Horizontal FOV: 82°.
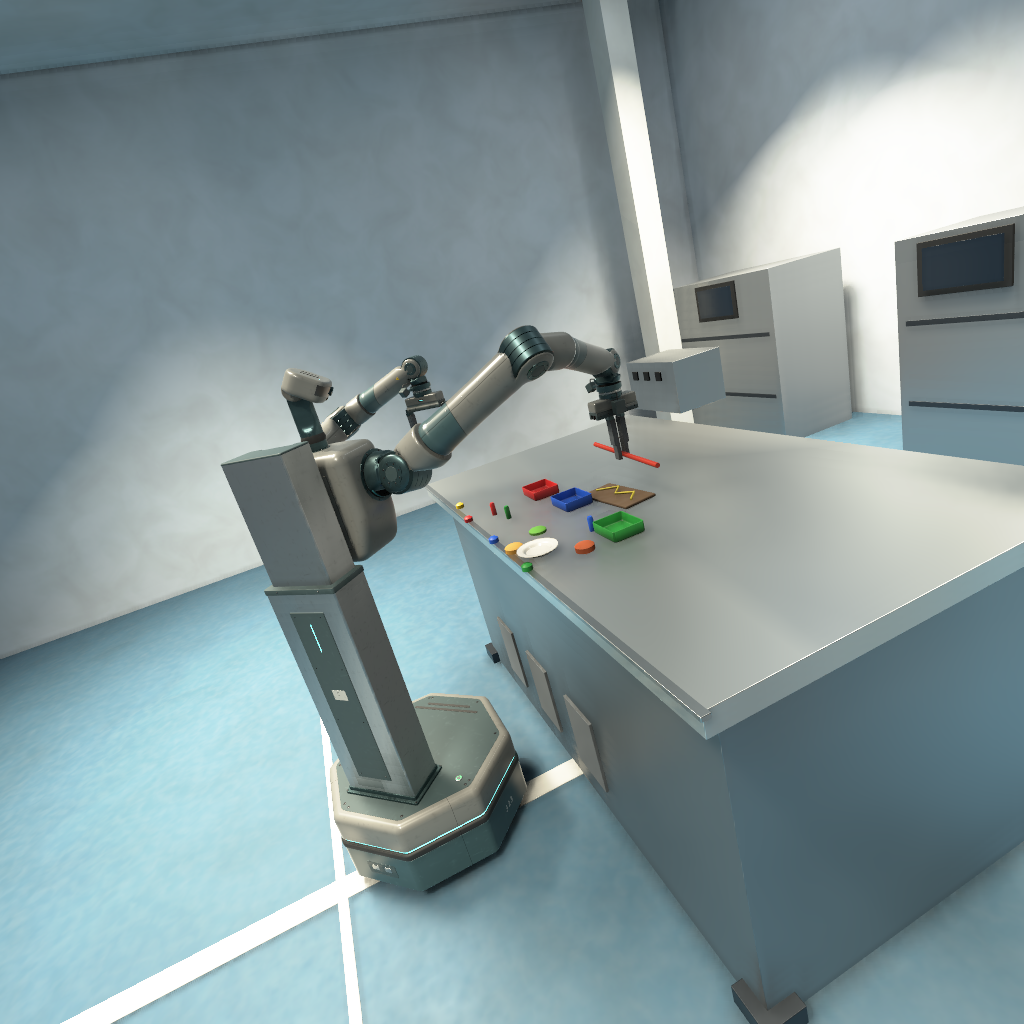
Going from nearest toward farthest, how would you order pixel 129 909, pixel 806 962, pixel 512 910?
pixel 806 962, pixel 512 910, pixel 129 909

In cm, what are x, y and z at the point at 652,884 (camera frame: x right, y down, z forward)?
(35.9, 95.3, 149.4)

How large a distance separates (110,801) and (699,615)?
8.557 ft

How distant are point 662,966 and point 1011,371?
308.4cm

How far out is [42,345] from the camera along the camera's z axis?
4.058 metres

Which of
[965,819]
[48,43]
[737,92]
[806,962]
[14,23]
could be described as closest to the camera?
[806,962]

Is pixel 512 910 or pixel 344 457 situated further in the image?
pixel 512 910

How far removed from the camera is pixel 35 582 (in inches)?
171.36

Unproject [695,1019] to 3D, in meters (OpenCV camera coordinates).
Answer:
(0.379, 1.047, 1.206)

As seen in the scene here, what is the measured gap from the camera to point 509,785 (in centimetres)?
175.2

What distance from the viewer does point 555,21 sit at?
476.4cm

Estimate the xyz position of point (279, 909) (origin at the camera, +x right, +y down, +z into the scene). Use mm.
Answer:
(-681, 1164, 1711)

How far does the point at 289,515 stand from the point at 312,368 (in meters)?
3.680

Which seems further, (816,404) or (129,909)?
(816,404)

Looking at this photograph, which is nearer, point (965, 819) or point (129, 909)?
point (965, 819)

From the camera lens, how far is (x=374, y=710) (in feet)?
4.984

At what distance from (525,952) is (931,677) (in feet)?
3.665

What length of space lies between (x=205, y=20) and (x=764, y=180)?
410.6 cm

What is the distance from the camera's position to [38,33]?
340.7 centimetres

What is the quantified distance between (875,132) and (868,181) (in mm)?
280

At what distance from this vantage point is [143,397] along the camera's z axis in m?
4.335

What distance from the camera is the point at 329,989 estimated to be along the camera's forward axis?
145.6 centimetres

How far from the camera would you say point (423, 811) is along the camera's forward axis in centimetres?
157.2
